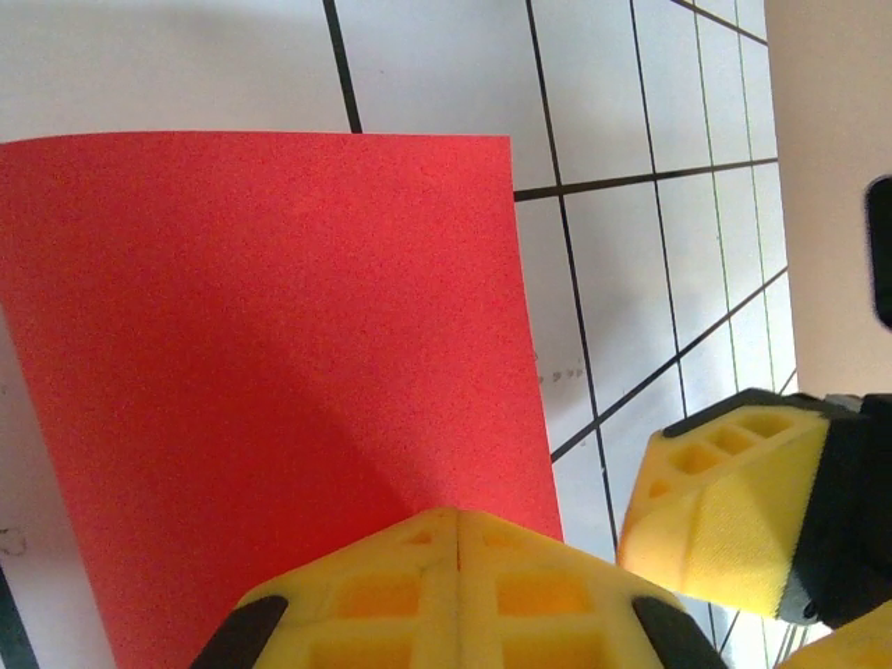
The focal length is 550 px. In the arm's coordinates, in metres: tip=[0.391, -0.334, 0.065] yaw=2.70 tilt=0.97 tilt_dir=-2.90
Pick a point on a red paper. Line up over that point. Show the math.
Red paper: at (271, 331)
Going straight down, the gripper lands at: (322, 505)
Offset right in the image ~ -0.014 m
Offset up in the image ~ 0.037 m
Image right, in the arm's axes = (cos(yaw), sin(yaw)) = (cos(2.70), sin(2.70)) = (-0.904, 0.427)
Image up, in the arm's axes = (-sin(yaw), cos(yaw)) = (-0.427, -0.904)
Move = offset right * image right + offset up * image up = -0.014 * (-0.904, 0.427) + 0.037 * (-0.427, -0.904) = (-0.003, -0.039) m
Goal = tip + move = (0.391, -0.334) + (-0.003, -0.039) = (0.388, -0.373) m
Length of the move = sqrt((-0.003)**2 + (-0.039)**2) = 0.039 m
Lined up before the move (within 0.02 m)? 0.039 >= 0.02, so no
